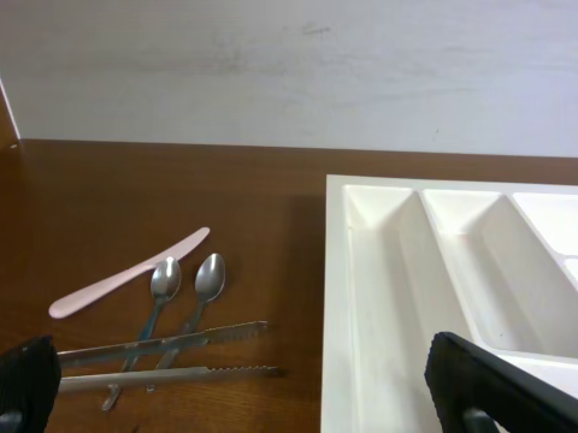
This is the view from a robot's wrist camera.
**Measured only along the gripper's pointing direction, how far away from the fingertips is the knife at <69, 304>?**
About 20.5 cm, forward only.

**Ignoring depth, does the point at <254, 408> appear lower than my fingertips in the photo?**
Yes.

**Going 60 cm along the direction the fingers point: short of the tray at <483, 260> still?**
No.

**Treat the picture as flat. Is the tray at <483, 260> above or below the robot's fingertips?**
In the picture, the tray at <483, 260> is above the robot's fingertips.

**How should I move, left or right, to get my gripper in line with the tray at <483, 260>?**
Going by the photo, right.

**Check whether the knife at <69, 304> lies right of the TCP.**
No.

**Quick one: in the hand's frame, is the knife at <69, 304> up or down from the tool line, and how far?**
Move 14.9 cm down.

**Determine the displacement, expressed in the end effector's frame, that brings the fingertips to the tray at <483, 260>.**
Go 23.2 cm right, 13.2 cm down and 25.2 cm forward.

